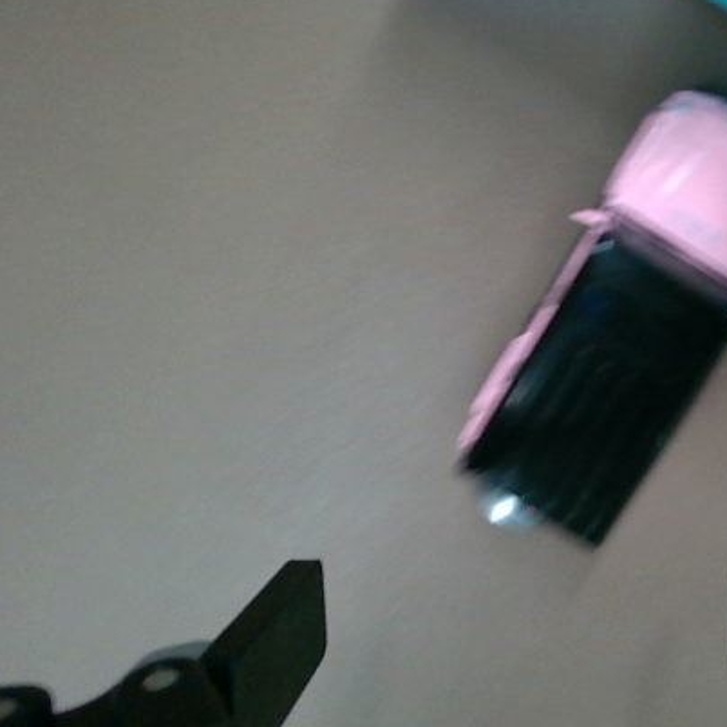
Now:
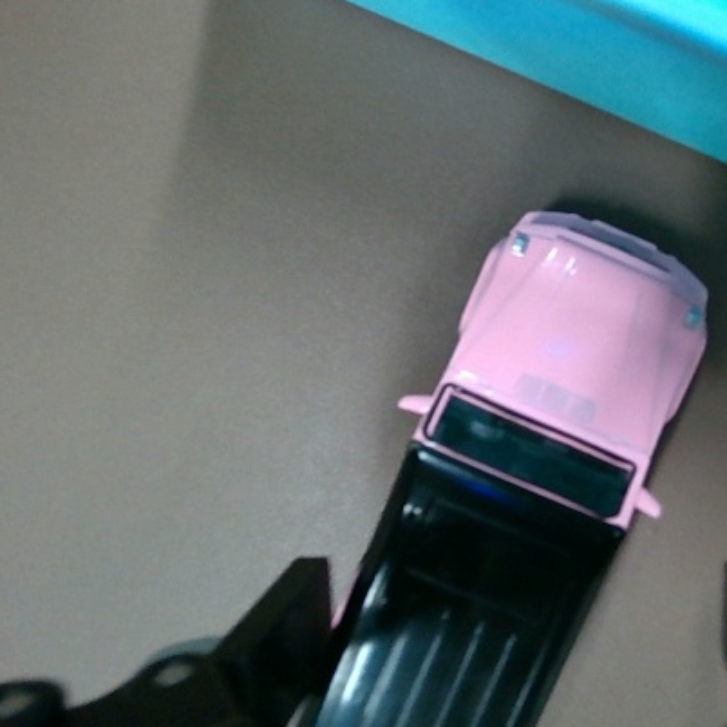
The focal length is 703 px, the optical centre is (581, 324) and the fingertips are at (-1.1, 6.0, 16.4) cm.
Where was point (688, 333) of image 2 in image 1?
out of view
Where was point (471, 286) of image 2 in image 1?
[623, 146]
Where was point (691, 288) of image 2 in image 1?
out of view
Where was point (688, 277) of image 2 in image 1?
out of view
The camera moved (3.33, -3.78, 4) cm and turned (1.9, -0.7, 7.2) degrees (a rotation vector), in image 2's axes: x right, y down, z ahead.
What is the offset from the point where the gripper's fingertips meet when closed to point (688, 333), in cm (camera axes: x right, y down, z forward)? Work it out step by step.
In image 1: out of view, so can't triangulate
Depth by eye ≈ 14.5 cm
Right of the camera = (x - centre x) · depth / focal length = (688 - 581) · 14.5 / 703 = 2.2 cm
Down from the camera = (y - centre y) · depth / focal length = (333 - 324) · 14.5 / 703 = 0.2 cm
Offset = (right, down, depth) - fingertips = (2.2, 0.2, 14.5) - (-1.1, 6.0, 16.4) = (3.3, -5.8, -1.9) cm
Is that point where the fingertips would close? no
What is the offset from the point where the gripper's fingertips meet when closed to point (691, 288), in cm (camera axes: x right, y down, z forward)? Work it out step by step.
In image 1: out of view, so can't triangulate
Depth by eye ≈ 15.0 cm
Right of the camera = (x - centre x) · depth / focal length = (691 - 581) · 15.0 / 703 = 2.3 cm
Down from the camera = (y - centre y) · depth / focal length = (288 - 324) · 15.0 / 703 = -0.8 cm
Offset = (right, down, depth) - fingertips = (2.3, -0.8, 15.0) - (-1.1, 6.0, 16.4) = (3.4, -6.8, -1.4) cm
Is that point where the fingertips would close? no
